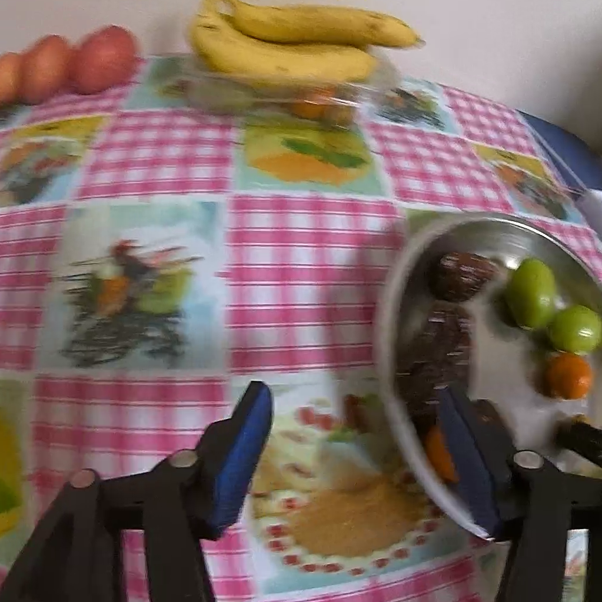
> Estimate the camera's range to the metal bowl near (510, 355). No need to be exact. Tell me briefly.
10 inches.
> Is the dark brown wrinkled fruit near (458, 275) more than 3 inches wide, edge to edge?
no
